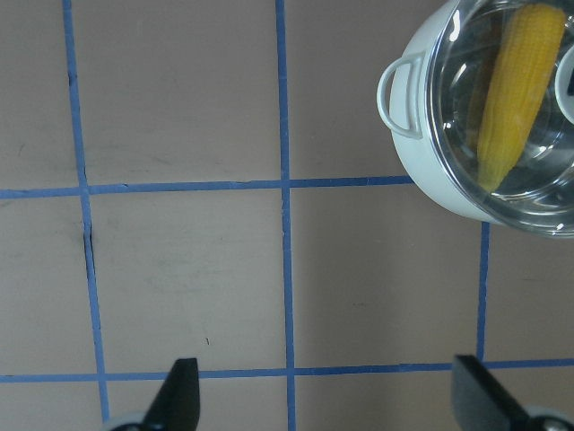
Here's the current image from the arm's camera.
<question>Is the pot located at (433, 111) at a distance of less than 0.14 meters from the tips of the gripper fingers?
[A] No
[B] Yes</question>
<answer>[A] No</answer>
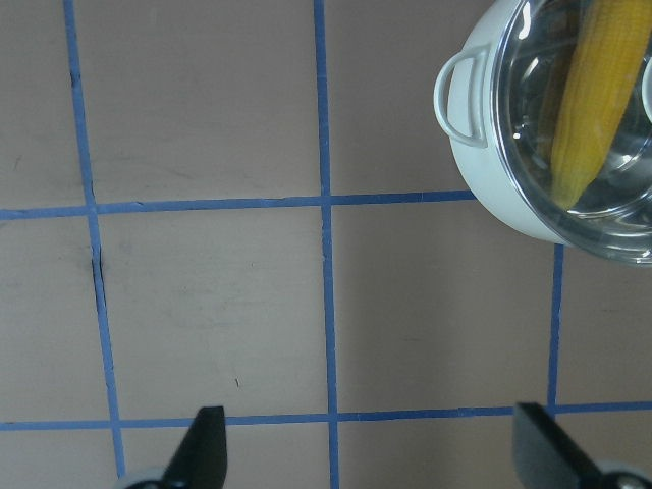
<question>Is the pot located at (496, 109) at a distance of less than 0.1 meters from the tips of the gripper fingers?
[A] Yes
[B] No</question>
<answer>[B] No</answer>
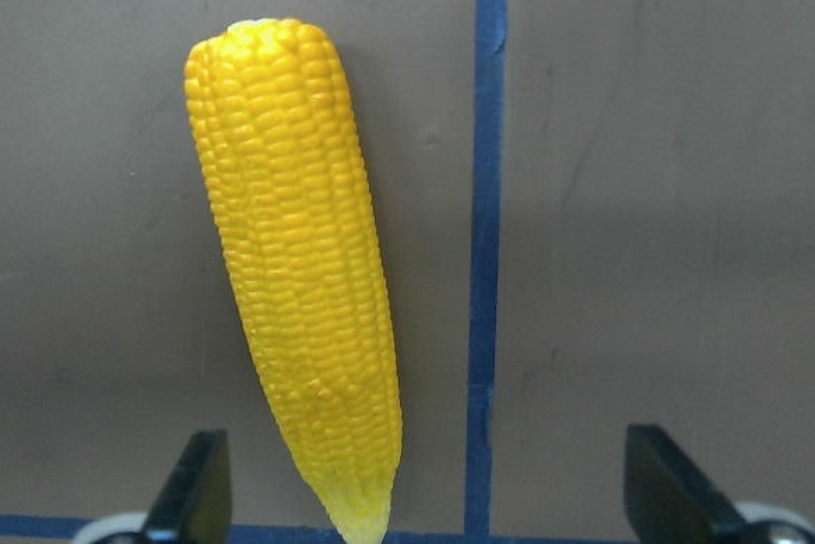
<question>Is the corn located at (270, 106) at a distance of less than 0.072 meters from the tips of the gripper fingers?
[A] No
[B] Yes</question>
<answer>[A] No</answer>
